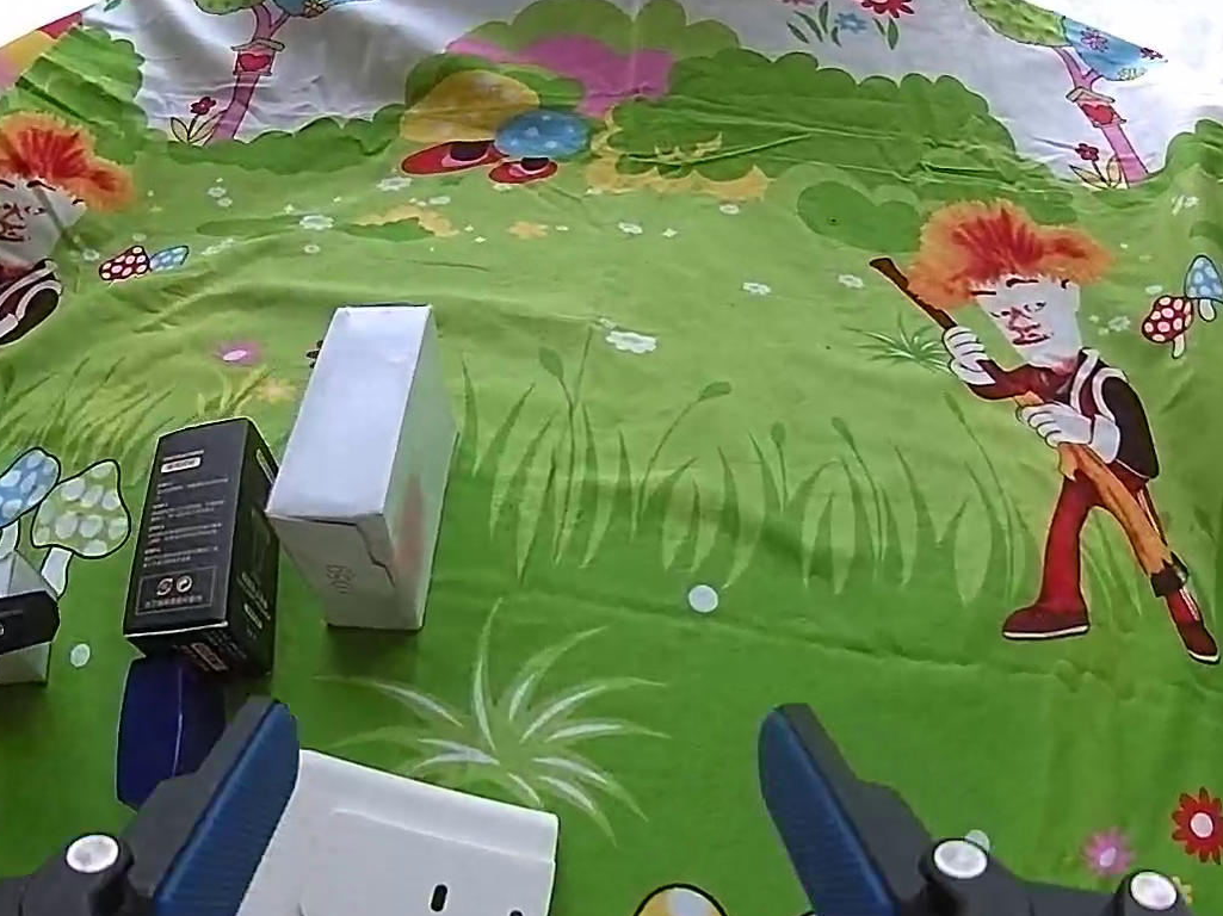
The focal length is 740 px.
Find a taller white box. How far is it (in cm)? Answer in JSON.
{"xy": [356, 496], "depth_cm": 19.0}
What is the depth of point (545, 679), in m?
0.226
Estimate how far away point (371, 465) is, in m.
0.196
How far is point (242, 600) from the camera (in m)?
0.218
